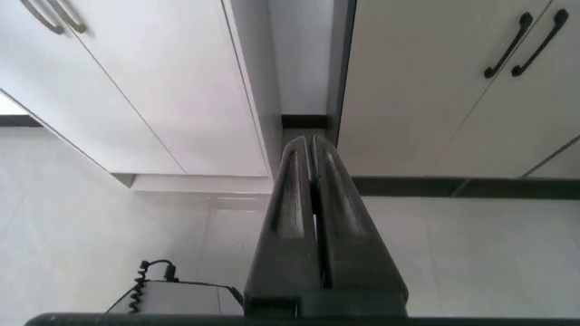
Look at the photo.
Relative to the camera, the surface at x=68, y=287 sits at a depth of 885 mm.
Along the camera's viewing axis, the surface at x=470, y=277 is 925 mm out.
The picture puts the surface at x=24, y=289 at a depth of 884 mm.
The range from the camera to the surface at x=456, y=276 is 927 mm.
